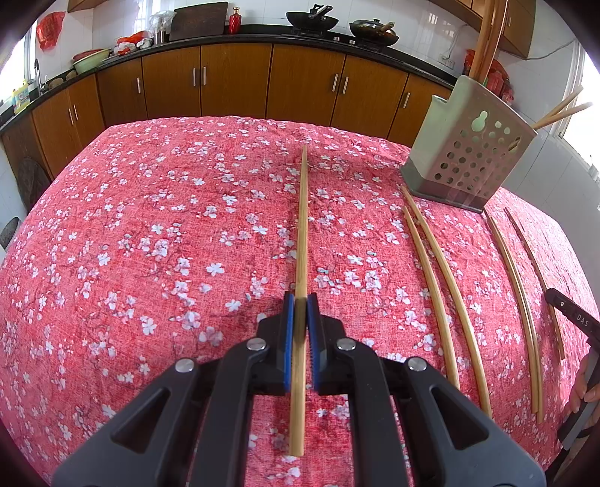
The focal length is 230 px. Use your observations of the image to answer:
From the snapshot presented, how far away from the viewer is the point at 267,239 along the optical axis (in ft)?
0.518

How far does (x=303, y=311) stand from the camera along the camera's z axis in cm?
12.3

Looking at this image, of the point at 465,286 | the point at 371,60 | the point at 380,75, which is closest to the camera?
the point at 465,286

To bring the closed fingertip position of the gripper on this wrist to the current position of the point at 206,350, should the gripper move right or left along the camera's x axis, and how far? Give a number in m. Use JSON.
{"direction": "left", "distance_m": 0.049}

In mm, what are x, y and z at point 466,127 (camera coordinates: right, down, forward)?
(157, -110, 153)

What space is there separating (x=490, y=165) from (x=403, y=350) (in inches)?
8.83

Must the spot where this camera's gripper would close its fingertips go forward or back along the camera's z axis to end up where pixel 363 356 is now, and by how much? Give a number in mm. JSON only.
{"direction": "back", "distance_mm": 60}

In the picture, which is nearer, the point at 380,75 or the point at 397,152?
the point at 397,152

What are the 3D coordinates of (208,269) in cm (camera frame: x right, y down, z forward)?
(-5.7, 1.5, 13.6)

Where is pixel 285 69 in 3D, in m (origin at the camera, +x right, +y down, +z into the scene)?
(-0.073, -0.910, 0.939)

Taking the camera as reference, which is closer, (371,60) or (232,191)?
(232,191)

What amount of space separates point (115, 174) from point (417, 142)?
0.334 metres

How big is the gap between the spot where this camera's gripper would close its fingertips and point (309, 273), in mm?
23

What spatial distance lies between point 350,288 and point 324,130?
0.237 meters

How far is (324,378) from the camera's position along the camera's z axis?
0.067 meters

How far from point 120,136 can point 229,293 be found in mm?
309

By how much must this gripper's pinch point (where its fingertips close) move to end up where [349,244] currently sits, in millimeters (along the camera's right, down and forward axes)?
(37, -35, 36)

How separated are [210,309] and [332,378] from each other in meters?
0.081

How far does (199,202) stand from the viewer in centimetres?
17.1

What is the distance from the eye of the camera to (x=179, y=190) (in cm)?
17.6

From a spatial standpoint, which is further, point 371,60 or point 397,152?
point 371,60

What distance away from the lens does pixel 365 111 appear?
1138 mm

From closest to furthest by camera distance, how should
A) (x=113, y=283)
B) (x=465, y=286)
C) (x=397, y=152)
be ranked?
1. (x=113, y=283)
2. (x=465, y=286)
3. (x=397, y=152)

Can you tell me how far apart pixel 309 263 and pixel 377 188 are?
0.123 meters

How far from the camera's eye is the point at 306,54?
874 mm

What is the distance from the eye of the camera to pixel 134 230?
14.3 centimetres

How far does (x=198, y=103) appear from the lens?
1.043 m
